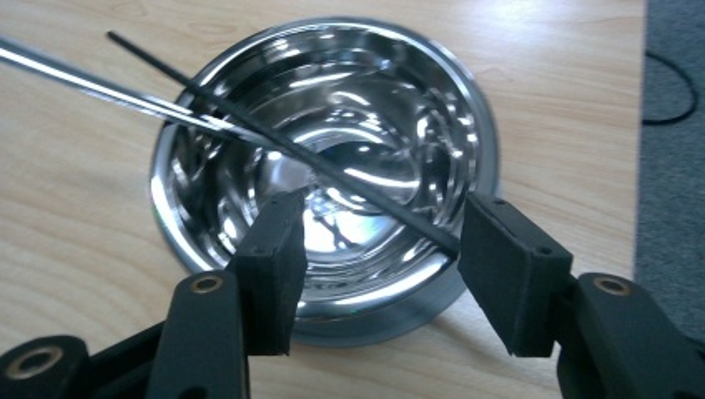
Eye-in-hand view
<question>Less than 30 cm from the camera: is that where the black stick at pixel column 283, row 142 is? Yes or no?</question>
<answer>Yes.</answer>
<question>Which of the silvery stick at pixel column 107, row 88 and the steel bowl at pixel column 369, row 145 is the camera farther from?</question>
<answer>steel bowl</answer>
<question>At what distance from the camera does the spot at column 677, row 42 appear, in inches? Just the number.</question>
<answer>39.0</answer>
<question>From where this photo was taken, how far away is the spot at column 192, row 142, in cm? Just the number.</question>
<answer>15.7</answer>
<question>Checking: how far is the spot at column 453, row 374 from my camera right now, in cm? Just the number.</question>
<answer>15.1</answer>
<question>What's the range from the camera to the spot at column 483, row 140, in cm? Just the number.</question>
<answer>13.7</answer>
